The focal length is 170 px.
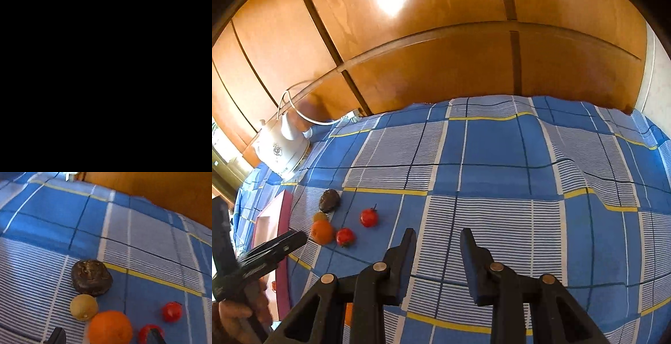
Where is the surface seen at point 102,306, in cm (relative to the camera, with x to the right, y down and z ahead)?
(-0.3, 5.1, 17.4)

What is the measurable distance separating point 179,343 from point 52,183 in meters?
0.347

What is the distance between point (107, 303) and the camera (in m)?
0.179

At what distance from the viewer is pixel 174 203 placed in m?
0.389

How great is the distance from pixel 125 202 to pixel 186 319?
9.65 inches

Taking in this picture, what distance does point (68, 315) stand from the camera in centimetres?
15.5

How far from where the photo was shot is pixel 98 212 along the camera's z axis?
28.0cm

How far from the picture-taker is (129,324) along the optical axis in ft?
0.450

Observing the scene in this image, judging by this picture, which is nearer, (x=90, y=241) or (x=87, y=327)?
(x=87, y=327)

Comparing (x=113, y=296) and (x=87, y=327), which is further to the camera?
(x=113, y=296)

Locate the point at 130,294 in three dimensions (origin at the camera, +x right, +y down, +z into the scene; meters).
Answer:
(0.029, 0.042, 0.196)

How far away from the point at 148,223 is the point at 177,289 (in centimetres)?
13.7

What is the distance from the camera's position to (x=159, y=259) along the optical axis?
25.2 centimetres

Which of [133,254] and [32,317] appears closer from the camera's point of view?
[32,317]

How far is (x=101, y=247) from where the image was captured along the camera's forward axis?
229 millimetres

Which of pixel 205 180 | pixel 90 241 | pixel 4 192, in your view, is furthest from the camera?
pixel 205 180

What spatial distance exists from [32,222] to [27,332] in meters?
0.150

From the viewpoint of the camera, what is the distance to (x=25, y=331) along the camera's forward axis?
0.130 m

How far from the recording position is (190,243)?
313 millimetres

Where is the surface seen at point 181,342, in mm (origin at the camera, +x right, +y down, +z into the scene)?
(93, 99, 173)

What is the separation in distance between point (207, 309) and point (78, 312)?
201mm

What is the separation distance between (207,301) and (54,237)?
0.246 meters

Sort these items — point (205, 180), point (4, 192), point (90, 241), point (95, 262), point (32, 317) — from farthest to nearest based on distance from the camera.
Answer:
point (205, 180) > point (4, 192) > point (90, 241) > point (95, 262) > point (32, 317)
